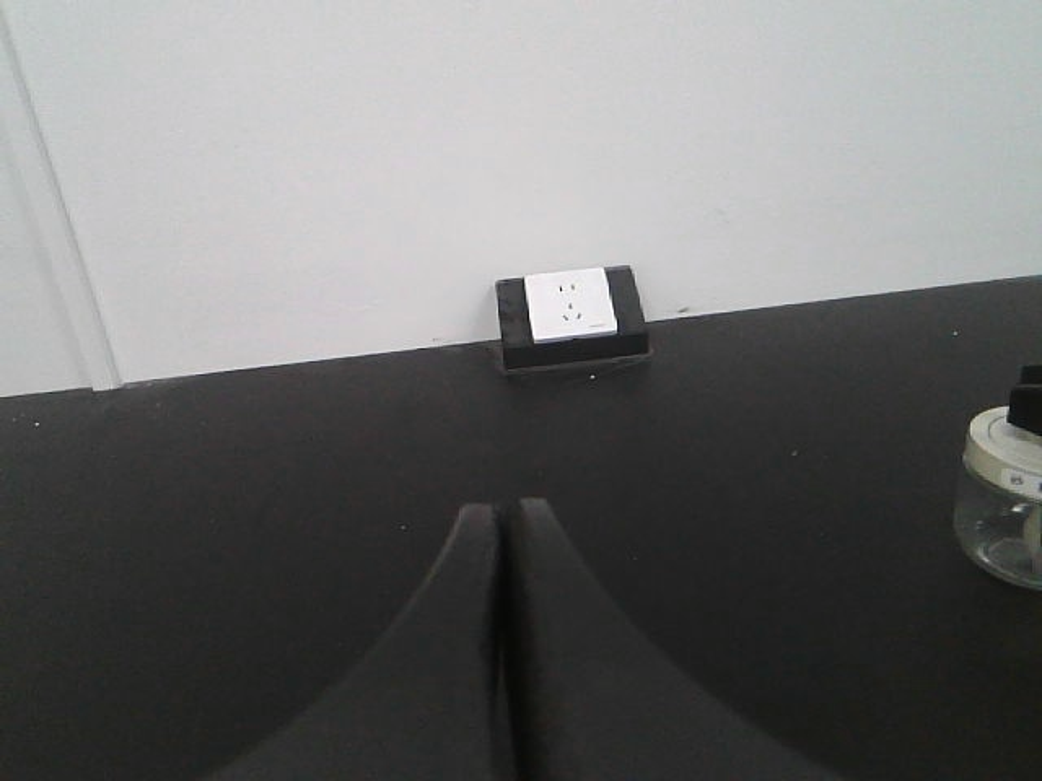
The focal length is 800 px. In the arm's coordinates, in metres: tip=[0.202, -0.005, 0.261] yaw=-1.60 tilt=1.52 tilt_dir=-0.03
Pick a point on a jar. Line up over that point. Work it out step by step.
Jar: pixel (997, 518)
Where the gripper would land: below the image
Offset right in the image ≈ 0.242 m
Offset up in the image ≈ 0.248 m
Image right, in the arm's axes = (cos(yaw), sin(yaw)) = (cos(-1.60), sin(-1.60)) = (-0.029, -1.000)
Image up, in the arm's axes = (-sin(yaw), cos(yaw)) = (1.000, -0.029)
Move = offset right · image right + offset up · image up = 0.242 · (-0.029, -1.000) + 0.248 · (1.000, -0.029) = (0.241, -0.249) m
Goal = tip + move = (0.202, -0.005) + (0.241, -0.249) = (0.443, -0.254) m
Distance to move = √(0.241² + (-0.249)²) = 0.347 m
Lined up already (within 0.02 m)? 0.347 ≥ 0.02, so no
